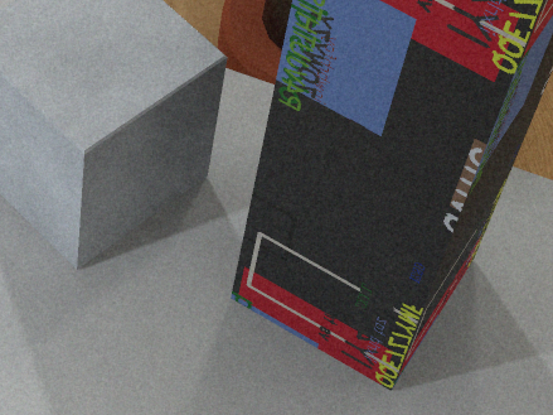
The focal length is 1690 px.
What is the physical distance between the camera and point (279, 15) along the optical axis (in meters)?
0.990

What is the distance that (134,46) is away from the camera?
0.564 metres

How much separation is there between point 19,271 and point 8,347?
0.030 metres

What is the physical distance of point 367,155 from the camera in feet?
1.633

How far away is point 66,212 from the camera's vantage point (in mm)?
574

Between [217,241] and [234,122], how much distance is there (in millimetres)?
54

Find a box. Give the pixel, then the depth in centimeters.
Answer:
[88, 105], 54.8 centimeters

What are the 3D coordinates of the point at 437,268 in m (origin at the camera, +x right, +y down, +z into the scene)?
(0.049, 0.018, 0.519)

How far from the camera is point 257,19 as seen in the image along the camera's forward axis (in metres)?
1.018

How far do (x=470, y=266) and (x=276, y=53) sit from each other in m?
0.409

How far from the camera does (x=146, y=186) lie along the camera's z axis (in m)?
0.590

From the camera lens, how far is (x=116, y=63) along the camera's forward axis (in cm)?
55.9

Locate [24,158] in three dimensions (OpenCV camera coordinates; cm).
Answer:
(-8.6, -1.7, 57.5)

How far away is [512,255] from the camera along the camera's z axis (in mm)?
623
